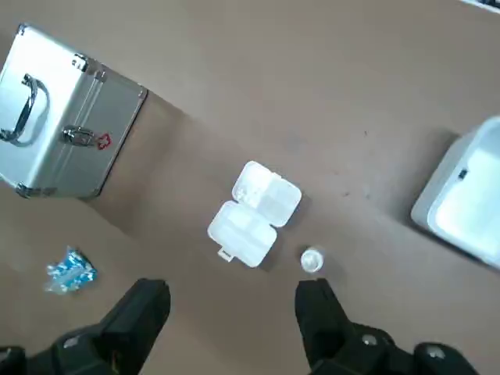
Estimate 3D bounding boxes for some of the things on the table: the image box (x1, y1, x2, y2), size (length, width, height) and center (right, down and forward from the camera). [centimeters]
white plastic bin: [208, 161, 302, 267]; [16.3, 11.0, 2.5]; [0.5, 4.9, 51.7] cm

